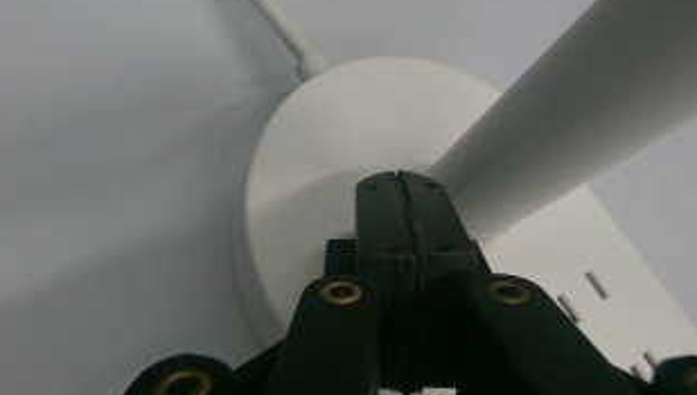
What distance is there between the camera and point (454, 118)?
0.142 meters

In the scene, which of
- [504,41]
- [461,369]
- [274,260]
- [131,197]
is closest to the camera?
[461,369]

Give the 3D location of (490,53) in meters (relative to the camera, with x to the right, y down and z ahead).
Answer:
(0.059, -0.060, 0.202)

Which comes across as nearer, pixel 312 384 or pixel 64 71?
pixel 312 384

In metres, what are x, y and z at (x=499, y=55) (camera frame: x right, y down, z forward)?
(0.063, -0.060, 0.203)

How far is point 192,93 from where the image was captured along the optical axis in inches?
6.06

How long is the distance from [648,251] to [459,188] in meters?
0.139

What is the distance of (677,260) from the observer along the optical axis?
189 mm

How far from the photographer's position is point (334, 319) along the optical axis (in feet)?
0.219

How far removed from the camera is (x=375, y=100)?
13.4 centimetres

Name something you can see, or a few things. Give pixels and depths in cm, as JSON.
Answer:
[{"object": "stem", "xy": [603, 82], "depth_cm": 6.7}]

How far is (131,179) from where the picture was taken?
0.138 meters

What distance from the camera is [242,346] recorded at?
130 millimetres

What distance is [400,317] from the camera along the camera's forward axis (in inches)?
3.11

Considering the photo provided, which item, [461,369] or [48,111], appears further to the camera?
[48,111]

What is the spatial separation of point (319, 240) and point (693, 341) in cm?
10.8

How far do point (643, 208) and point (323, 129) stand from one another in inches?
5.68

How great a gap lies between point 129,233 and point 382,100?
3.06 inches
